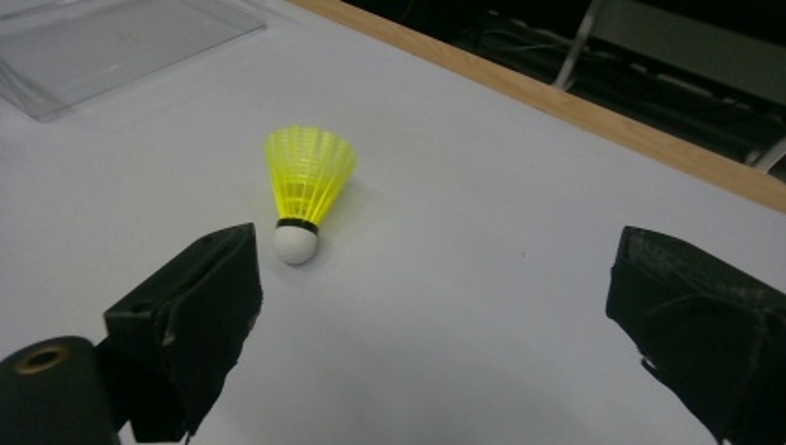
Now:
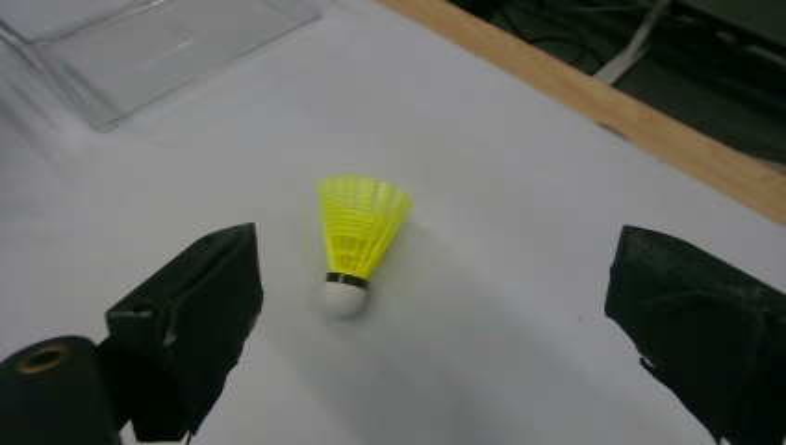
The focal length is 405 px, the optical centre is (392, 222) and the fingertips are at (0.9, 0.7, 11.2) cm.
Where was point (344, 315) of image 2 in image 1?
[296, 258]
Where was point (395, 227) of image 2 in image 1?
[341, 177]
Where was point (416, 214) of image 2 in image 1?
[362, 176]
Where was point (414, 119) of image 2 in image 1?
[357, 103]
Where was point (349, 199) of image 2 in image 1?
[294, 148]
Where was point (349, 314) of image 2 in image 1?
[301, 257]
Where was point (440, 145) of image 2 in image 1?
[383, 122]
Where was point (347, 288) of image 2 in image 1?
[297, 231]
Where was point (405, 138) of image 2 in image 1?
[349, 117]
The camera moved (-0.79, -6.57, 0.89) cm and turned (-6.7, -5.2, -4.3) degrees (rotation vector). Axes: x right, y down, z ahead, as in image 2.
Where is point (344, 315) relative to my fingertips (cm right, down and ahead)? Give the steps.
In image 1: (296, 258)
Lens distortion: small
Corrected for the turn = (296, 258) rotated by (6.7, 5.2, 4.3) degrees = (334, 205)
Parallax in y = 205 - 315 = -110 px
Pixels from centre = 205 - 222 = -17 px
Depth = (focal length × move down - pixels from centre × move ahead) / parallax = (405 × (-6.57) - (-17) × 0.89) / (-110) = (-2660.85 - (-15.13)) / (-110) = -2645.72 / (-110) = 24.1 cm
Right of the camera = (x - centre x) × depth / focal length = (344 - 392) × 24.1 / 405 = -2.9 cm
Down from the camera = (y - centre y) × depth / focal length = (315 - 222) × 24.1 / 405 = 5.5 cm
From the fingertips = (right, down, depth) - fingertips = (-2.9, 5.5, 24.1) - (0.9, 0.7, 11.2) = (-3.8, 4.8, 12.9) cm
Between the fingers? no
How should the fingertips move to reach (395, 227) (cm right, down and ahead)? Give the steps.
In image 1: (341, 177)
Lens distortion: small
Corrected for the turn = (341, 177) rotated by (6.7, 5.2, 4.3) degrees = (383, 126)
Parallax in y = 126 - 227 = -101 px
Pixels from centre = 126 - 222 = -96 px
Depth = (focal length × move down - pixels from centre × move ahead) / parallax = (405 × (-6.57) - (-96) × 0.89) / (-101) = (-2660.85 - (-85.44)) / (-101) = -2575.41 / (-101) = 25.5 cm
Right of the camera = (x - centre x) × depth / focal length = (395 - 392) × 25.5 / 405 = 0.2 cm
Down from the camera = (y - centre y) × depth / focal length = (227 - 222) × 25.5 / 405 = 0.3 cm
From the fingertips = (right, down, depth) - fingertips = (0.2, 0.3, 25.5) - (0.9, 0.7, 11.2) = (-0.7, -0.4, 14.3) cm
Between the fingers? no
